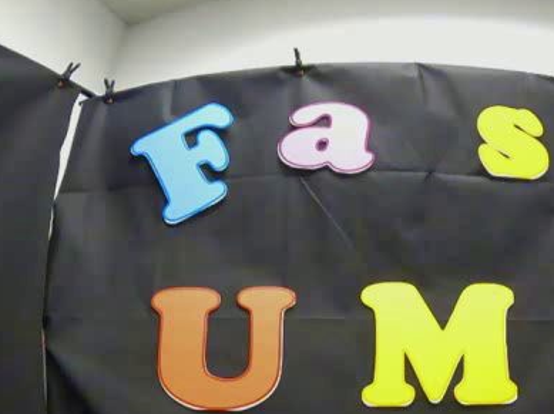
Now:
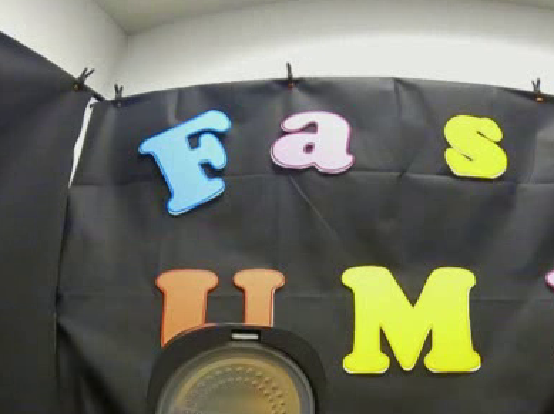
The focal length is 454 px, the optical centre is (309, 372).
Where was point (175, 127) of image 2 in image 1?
[171, 124]
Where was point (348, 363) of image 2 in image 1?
[368, 395]
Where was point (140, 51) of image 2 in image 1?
[139, 43]
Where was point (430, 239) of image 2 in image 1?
[462, 249]
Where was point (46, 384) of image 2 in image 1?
out of view
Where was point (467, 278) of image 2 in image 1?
[504, 295]
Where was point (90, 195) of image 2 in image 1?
[79, 204]
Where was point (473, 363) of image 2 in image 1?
[509, 394]
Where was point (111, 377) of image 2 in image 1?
[106, 410]
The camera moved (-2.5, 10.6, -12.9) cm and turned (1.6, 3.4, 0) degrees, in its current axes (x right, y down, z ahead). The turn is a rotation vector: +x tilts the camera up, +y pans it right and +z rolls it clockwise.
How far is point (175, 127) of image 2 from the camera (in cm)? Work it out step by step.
Same point in image 1: (171, 124)
Lens distortion: too large to triangulate
Estimated depth: about 108.7 cm
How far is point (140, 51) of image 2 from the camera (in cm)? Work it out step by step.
Same point in image 1: (139, 43)
Lens distortion: too large to triangulate
Estimated depth: about 155.0 cm
